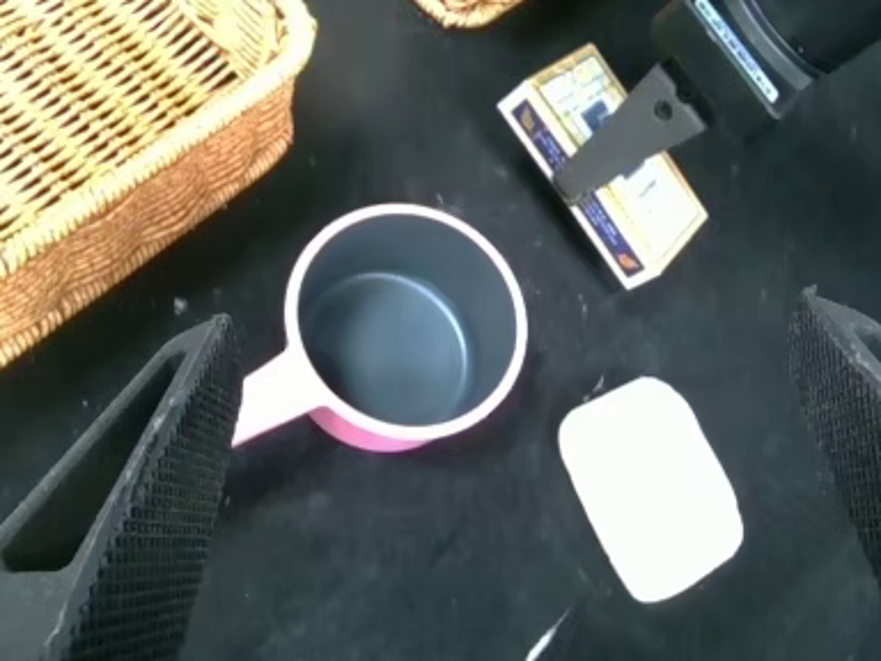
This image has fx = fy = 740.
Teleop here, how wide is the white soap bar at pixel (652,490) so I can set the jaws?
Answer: 62 mm
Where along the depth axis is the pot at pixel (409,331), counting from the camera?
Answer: 311 mm
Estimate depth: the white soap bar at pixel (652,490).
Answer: 306 mm
